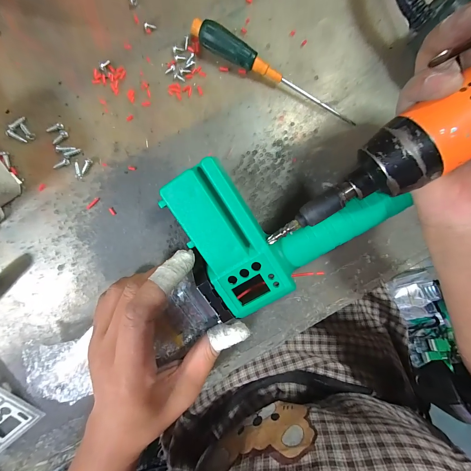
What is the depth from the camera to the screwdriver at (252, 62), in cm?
19.4
